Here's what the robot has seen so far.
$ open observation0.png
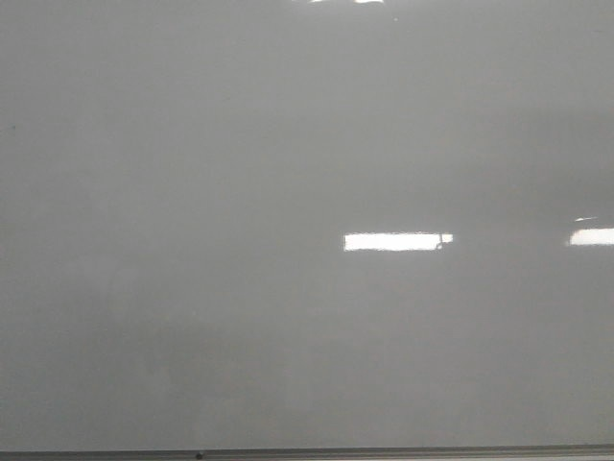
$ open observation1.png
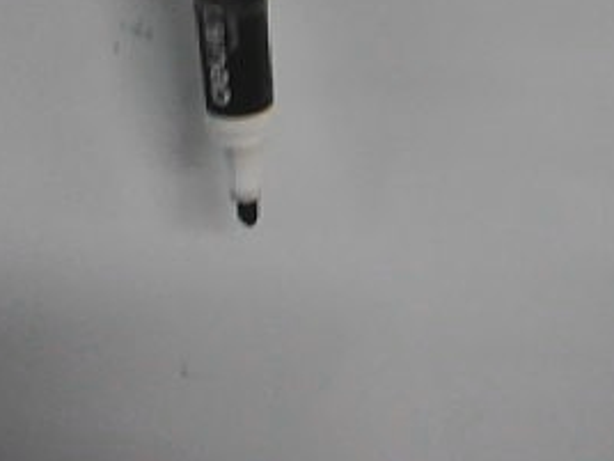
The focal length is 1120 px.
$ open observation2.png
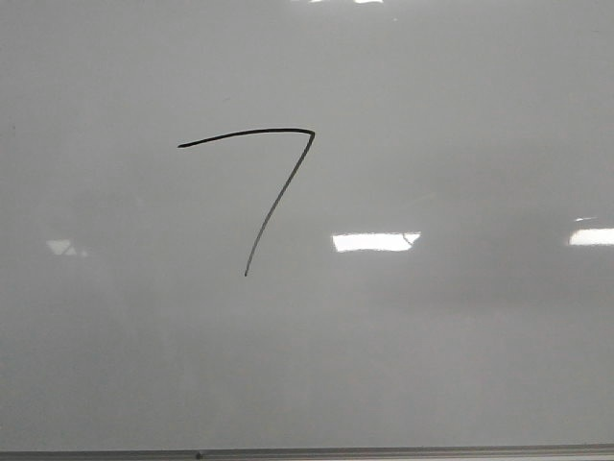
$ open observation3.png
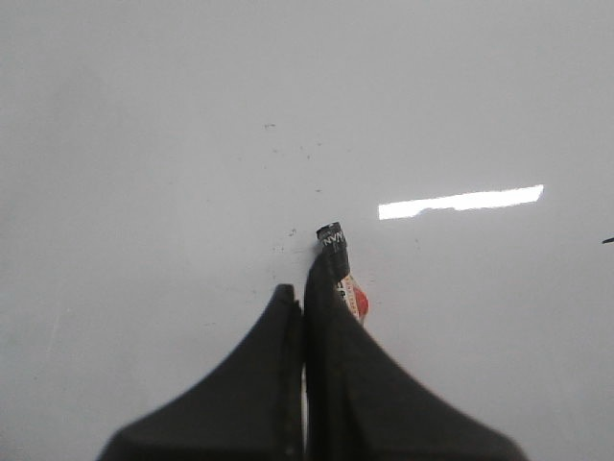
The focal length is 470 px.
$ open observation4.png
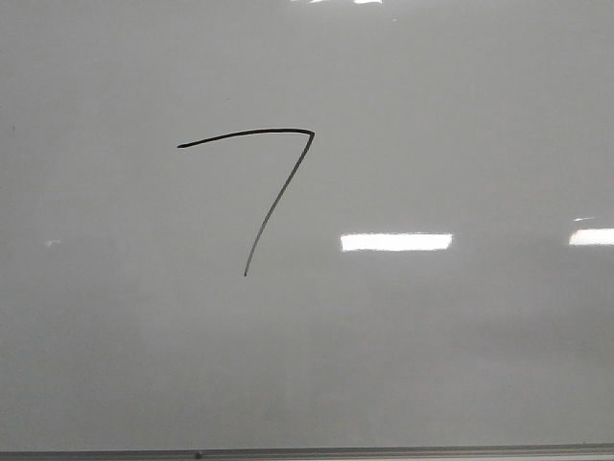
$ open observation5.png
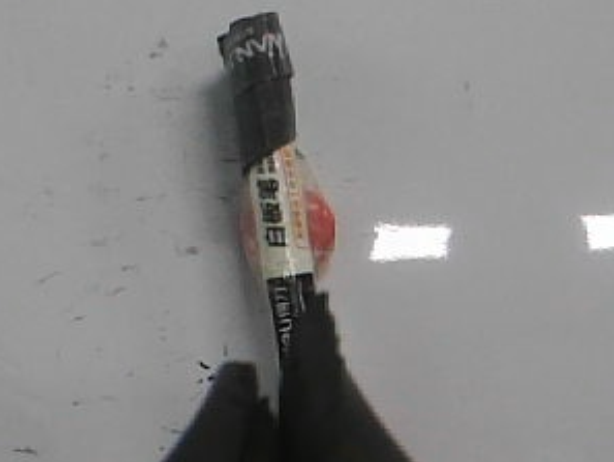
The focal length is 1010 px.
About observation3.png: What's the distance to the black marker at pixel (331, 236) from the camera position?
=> about 365 millimetres
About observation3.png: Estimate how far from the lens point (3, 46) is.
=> about 433 millimetres
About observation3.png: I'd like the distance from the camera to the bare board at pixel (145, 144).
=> about 412 millimetres
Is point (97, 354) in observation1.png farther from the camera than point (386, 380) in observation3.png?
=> yes
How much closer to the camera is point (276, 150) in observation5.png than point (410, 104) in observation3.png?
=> 87 millimetres
